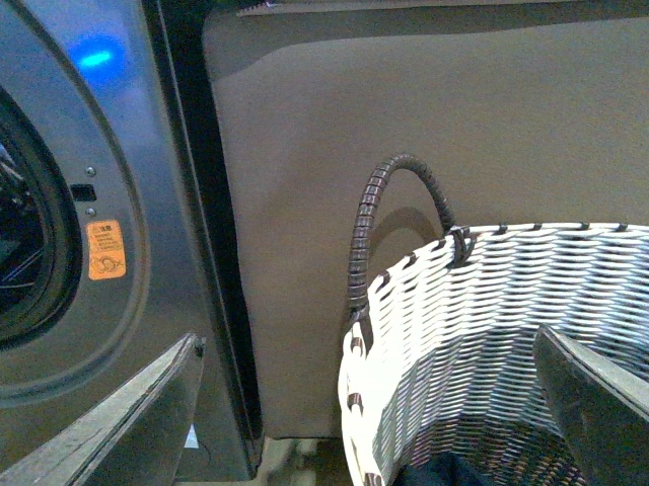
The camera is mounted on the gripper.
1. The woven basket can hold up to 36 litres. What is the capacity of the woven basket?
The woven basket can hold up to 36 litres.
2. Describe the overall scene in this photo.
A white woven basket with a dark curved handle stands in front of a grey metallic surface, with some dark fabric inside it. On the left is a metallic machine with a round door and an orange sticker. Two grey gripper fingers reach in from the lower edges of the view.
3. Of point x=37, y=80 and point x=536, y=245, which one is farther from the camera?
Point x=536, y=245.
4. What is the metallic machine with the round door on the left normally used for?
It is normally used for washing or drying laundry.
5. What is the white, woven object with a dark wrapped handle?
A laundry basket
